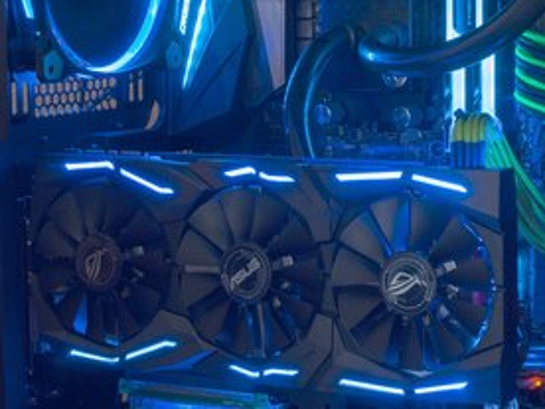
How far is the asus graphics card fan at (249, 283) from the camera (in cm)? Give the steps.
Edge pixels: (249, 187), (250, 359)
Actual span: about 9.0 cm
Apparent span = sqrt((250 - 249)^2 + (359 - 187)^2) = 172 px
Focal length: about 1640 px
Distance = focal length * actual span / apparent span = 1640 * 9.0 / 172 = 85.8 cm
